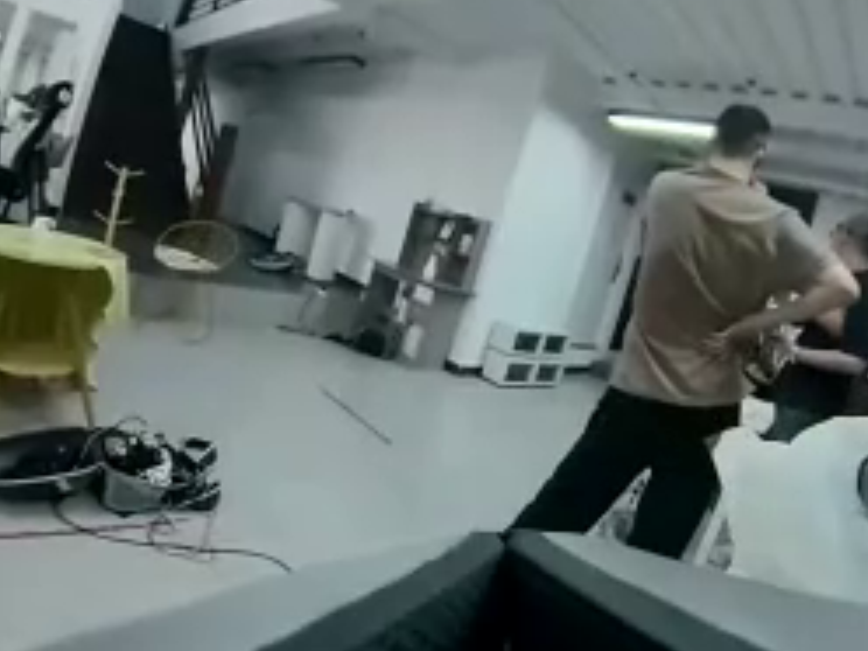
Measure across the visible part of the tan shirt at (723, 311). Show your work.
True span ≈ 58.4 cm
Edge pixels: (706, 405), (746, 188)
Span in pixels = √((746 - 706)² + (405 - 188)²) = 221 px
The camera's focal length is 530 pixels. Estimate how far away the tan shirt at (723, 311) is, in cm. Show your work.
Distance = focal length × true span / span in pixels = 530 × 58.4 / 221 = 140.1 cm
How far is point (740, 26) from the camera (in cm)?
296.2
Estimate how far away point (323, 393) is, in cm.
304.5
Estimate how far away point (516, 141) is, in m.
4.301
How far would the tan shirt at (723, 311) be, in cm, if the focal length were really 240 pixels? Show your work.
Distance = focal length × true span / span in pixels = 240 × 58.4 / 221 = 63.4 cm
